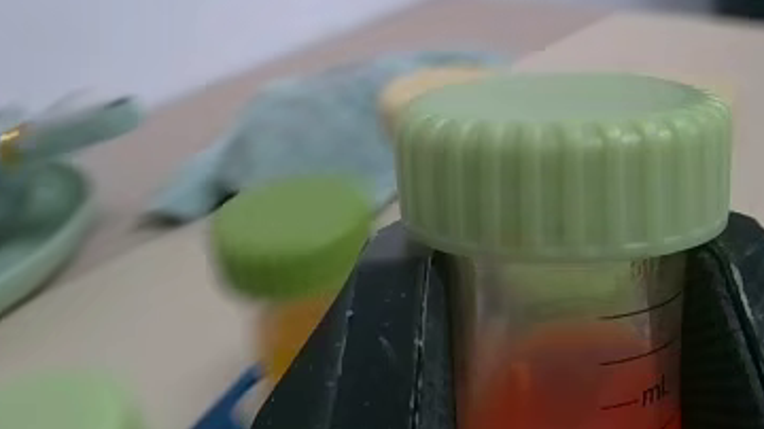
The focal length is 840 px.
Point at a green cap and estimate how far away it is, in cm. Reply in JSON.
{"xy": [550, 168], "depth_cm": 6.9}
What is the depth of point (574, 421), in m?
0.082
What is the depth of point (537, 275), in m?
0.076
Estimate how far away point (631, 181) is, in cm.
6.9
